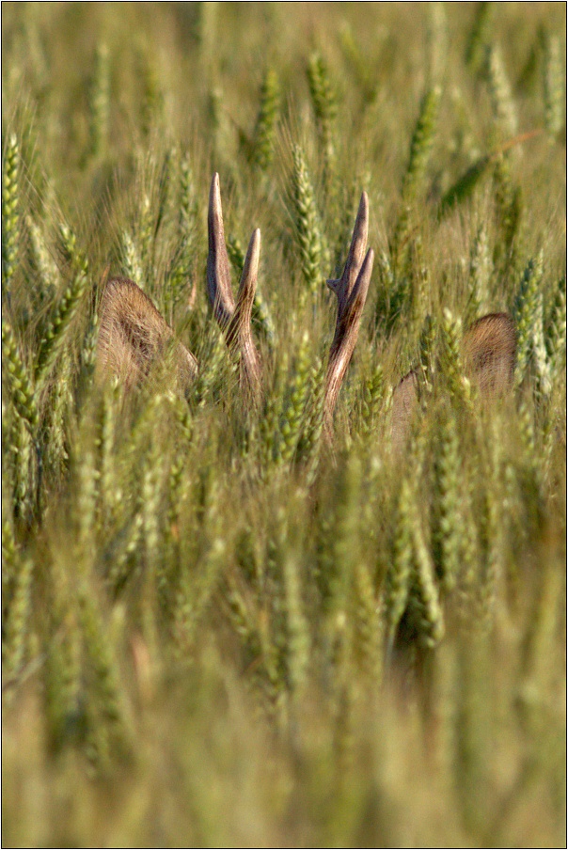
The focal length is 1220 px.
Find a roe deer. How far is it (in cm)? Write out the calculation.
Pixel: (153, 334)
Opposite edges: (102, 308), (514, 348)
Size in the image = sqrt((514 - 102)^2 + (348 - 308)^2) = 414 px
Actual size ≈ 33.0 cm
Depth = focal length * actual size / size in the image = 1220 * 33.0 / 414 = 97.2 cm
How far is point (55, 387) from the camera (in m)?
0.94
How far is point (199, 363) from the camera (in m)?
0.97
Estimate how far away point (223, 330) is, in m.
0.98
